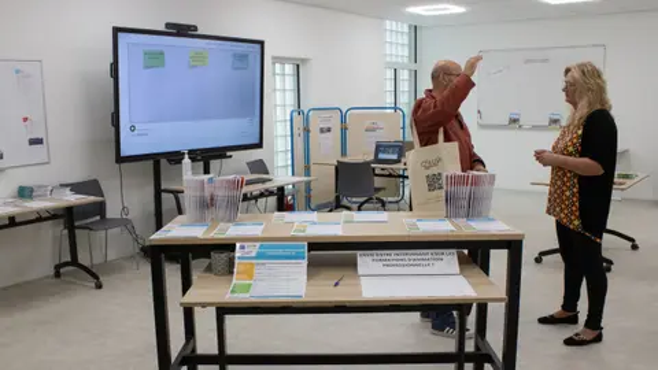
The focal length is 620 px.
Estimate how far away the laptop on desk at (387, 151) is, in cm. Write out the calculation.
Opposite edges: (374, 152), (405, 152)
Physical span ≈ 35.4 cm
Span in the image = 405 - 374 = 31 px
Distance = focal length × physical span / span in the image = 620 × 35.4 / 31 = 708.0 cm
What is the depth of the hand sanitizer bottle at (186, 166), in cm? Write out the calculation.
Opposite edges: (186, 150), (187, 177)
Physical span ≈ 13.0 cm
Span in the image = √((187 - 186)² + (177 - 150)²) = 27 px
Distance = focal length × physical span / span in the image = 620 × 13.0 / 27 = 298.5 cm
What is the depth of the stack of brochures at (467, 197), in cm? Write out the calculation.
Opposite edges: (444, 193), (492, 193)
Physical span ≈ 19.8 cm
Span in the image = 492 - 444 = 48 px
Distance = focal length × physical span / span in the image = 620 × 19.8 / 48 = 255.8 cm
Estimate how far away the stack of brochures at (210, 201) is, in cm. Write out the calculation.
Opposite edges: (184, 198), (242, 198)
Physical span ≈ 24.1 cm
Span in the image = 242 - 184 = 58 px
Distance = focal length × physical span / span in the image = 620 × 24.1 / 58 = 257.6 cm
